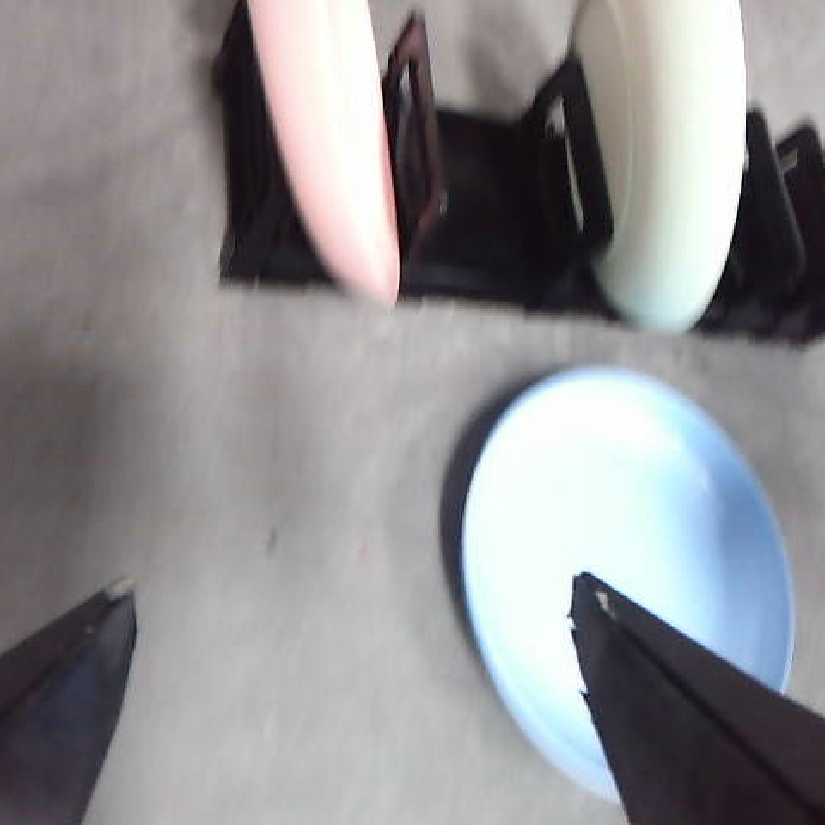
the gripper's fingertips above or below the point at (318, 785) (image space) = above
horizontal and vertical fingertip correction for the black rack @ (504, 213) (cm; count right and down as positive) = 8.2, -2.3
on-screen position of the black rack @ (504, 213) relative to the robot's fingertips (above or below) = above
